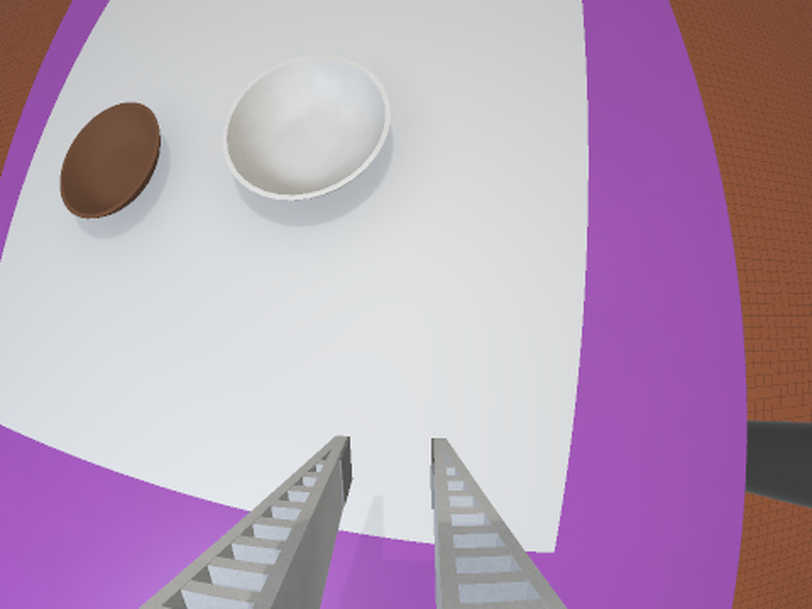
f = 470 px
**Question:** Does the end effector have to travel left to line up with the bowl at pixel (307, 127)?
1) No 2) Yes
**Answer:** 2) Yes

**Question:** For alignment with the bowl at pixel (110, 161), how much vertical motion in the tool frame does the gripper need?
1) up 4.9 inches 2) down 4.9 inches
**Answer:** 1) up 4.9 inches

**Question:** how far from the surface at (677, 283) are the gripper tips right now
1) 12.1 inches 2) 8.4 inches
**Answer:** 2) 8.4 inches

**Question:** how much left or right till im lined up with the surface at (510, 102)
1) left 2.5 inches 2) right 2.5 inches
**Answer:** 2) right 2.5 inches

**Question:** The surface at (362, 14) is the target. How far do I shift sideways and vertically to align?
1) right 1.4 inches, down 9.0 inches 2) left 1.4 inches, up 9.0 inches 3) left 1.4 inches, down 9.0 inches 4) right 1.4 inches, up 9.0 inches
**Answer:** 2) left 1.4 inches, up 9.0 inches

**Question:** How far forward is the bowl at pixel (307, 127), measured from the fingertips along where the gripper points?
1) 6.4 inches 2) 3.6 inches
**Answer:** 1) 6.4 inches

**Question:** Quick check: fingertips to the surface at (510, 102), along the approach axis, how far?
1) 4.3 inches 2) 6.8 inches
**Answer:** 2) 6.8 inches

